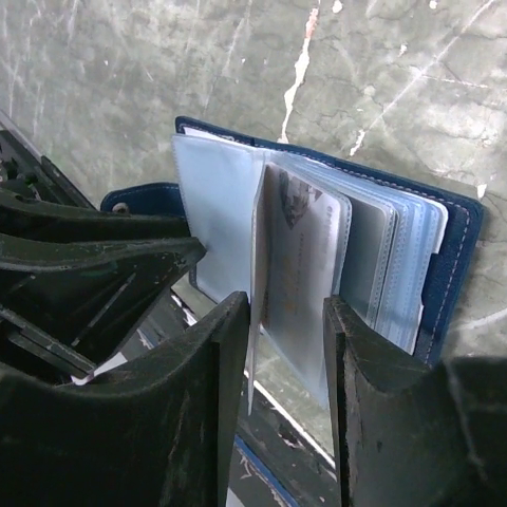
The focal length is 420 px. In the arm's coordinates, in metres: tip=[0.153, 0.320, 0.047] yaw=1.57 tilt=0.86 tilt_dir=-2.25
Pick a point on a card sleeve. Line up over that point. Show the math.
Card sleeve: at (299, 275)
Where the gripper would land: (321, 282)
Error right in the image ≈ -0.014 m
Error up in the image ≈ -0.002 m
Image right, in the arm's axes = (cos(yaw), sin(yaw)) = (cos(1.57), sin(1.57)) = (0.001, 1.000)
Image up, in the arm's axes = (-sin(yaw), cos(yaw)) = (-1.000, 0.001)
Move = error right × image right + error up × image up = -0.014 × (0.001, 1.000) + (-0.002) × (-1.000, 0.001) = (0.002, -0.014) m
Goal = tip + move = (0.153, 0.320) + (0.002, -0.014) = (0.155, 0.306) m
Distance to move = √(0.002² + (-0.014)²) = 0.014 m
Lined up to begin with (within 0.02 m)? 0.014 < 0.02, so yes
